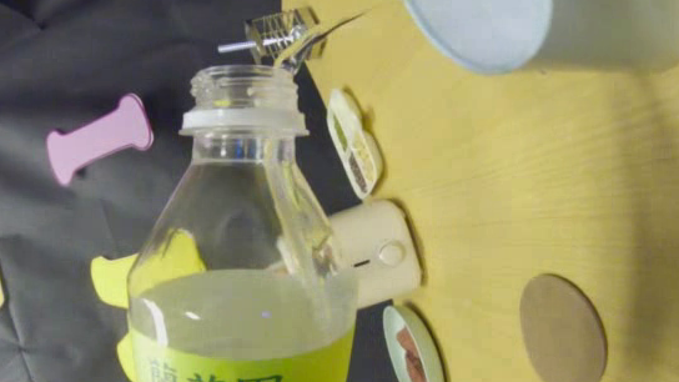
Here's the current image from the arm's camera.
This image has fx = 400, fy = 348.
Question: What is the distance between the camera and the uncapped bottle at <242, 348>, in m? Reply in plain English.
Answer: The uncapped bottle at <242, 348> is at a depth of 0.077m.

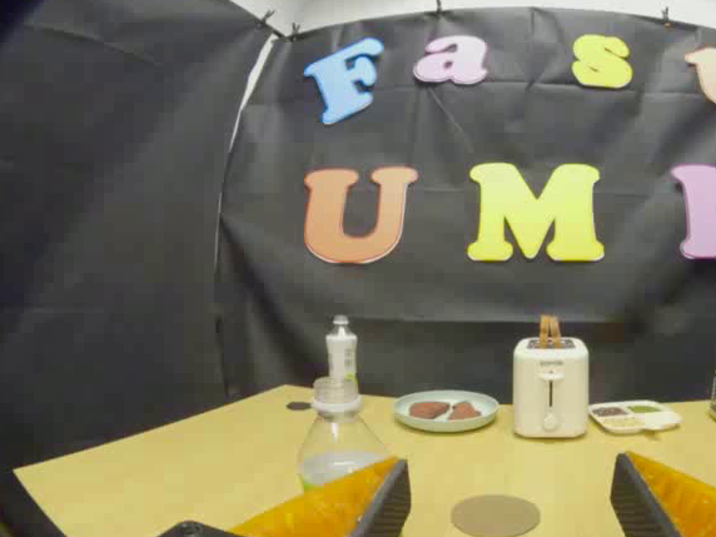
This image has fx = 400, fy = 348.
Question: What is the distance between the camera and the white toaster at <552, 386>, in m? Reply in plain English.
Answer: The white toaster at <552, 386> is at a depth of 0.527m.

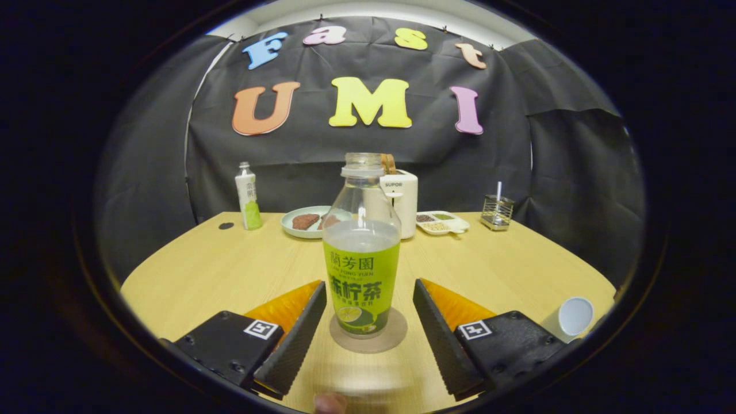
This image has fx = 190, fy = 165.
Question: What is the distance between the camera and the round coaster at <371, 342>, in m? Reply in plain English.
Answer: The round coaster at <371, 342> is at a depth of 0.154m.

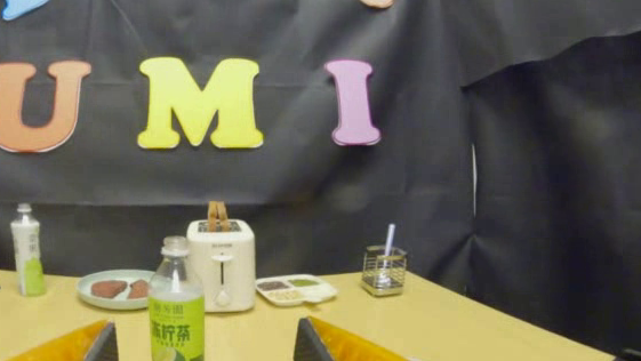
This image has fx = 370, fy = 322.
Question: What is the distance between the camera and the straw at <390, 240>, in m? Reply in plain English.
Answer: The straw at <390, 240> is at a depth of 0.807m.

